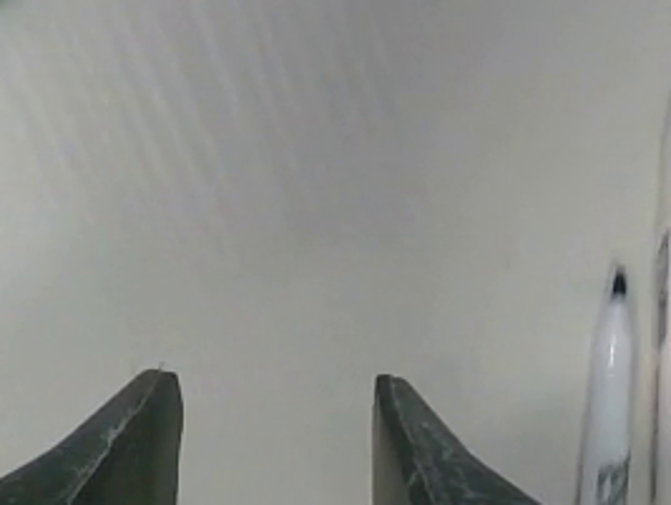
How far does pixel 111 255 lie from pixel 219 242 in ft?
0.081

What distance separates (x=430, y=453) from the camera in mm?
108

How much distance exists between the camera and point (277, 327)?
0.223 m

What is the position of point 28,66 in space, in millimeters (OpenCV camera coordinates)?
(-70, -42, 224)

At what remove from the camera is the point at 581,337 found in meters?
0.225

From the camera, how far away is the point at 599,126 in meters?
0.227

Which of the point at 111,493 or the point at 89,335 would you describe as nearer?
the point at 111,493

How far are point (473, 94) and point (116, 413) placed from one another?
132 millimetres

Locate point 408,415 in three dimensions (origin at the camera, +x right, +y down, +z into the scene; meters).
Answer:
(0.009, 0.020, 0.121)

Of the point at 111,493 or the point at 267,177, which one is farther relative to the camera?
the point at 267,177

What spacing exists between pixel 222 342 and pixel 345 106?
61mm

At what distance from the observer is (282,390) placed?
223 mm

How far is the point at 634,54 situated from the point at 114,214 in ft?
0.409

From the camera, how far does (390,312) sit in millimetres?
224

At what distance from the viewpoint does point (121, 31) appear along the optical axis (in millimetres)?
225

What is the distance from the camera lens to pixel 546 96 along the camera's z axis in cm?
22.7

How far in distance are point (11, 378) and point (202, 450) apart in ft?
0.153

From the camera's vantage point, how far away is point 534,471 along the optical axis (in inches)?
8.79

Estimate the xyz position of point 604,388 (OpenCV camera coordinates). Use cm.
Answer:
(6.0, 3.1, 22.1)

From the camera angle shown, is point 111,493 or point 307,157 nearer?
point 111,493

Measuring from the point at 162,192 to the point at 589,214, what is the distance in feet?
0.320
